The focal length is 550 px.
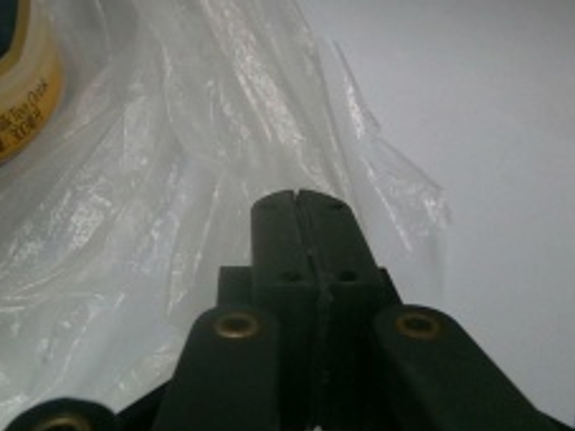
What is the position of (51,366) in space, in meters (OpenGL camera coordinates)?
(-0.053, -0.034, -0.119)

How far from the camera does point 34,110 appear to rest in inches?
5.49

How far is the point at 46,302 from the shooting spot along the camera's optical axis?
125 mm

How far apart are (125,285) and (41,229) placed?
34 mm

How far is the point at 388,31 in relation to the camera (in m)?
0.187

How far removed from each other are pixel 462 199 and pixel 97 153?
9.9cm

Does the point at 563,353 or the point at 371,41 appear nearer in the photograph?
the point at 563,353

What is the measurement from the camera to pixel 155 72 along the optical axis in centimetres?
16.1

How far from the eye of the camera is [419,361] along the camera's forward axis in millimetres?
67

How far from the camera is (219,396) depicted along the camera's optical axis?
6.0 centimetres

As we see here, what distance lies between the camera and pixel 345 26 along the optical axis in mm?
186

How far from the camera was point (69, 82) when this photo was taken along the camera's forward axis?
15.7 centimetres

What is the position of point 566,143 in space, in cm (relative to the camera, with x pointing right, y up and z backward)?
(8.2, 2.1, -16.9)

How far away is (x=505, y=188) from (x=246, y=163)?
73 mm

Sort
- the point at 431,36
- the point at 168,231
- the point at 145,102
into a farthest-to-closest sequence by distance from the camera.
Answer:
the point at 431,36 > the point at 145,102 > the point at 168,231

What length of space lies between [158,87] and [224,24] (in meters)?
0.031

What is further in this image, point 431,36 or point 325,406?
point 431,36

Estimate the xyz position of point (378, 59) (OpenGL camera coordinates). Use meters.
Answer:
(0.029, 0.051, -0.180)

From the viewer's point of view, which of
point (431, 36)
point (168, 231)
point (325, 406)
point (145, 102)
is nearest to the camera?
point (325, 406)

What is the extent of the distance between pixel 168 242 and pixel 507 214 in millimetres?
92

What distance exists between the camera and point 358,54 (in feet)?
0.591

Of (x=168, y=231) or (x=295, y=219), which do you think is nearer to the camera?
(x=295, y=219)
